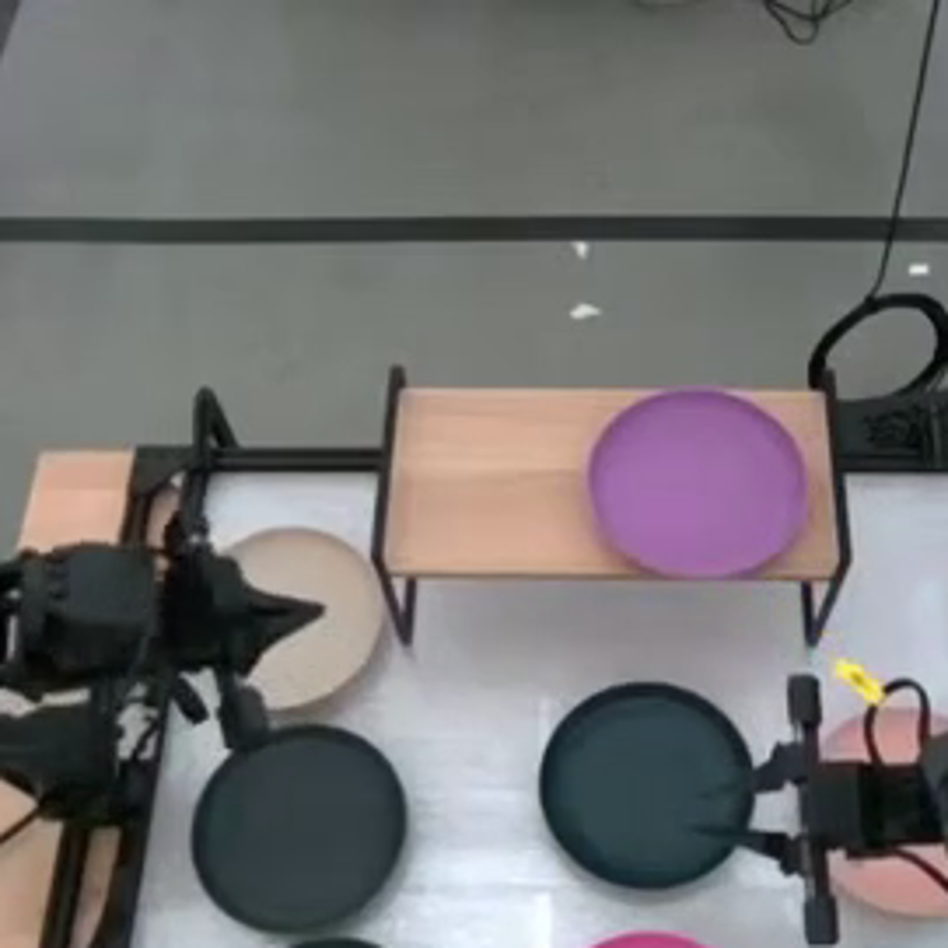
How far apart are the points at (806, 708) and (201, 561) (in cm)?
41.8
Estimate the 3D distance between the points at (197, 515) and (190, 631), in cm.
10.4
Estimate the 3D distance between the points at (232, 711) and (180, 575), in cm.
10.1
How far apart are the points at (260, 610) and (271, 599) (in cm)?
1.1
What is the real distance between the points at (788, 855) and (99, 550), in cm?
47.7
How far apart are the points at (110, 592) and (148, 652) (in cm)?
8.6
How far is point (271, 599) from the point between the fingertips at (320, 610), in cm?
4.5
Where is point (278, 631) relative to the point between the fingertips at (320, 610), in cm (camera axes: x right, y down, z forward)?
-2.2, 1.6, -4.1
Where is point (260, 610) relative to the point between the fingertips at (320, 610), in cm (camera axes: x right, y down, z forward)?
-3.7, 0.0, -3.3
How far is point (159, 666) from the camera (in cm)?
77.6
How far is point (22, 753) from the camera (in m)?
0.897
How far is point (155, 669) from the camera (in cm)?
77.7
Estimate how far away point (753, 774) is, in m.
0.757
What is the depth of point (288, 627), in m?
0.839
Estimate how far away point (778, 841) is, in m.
0.733
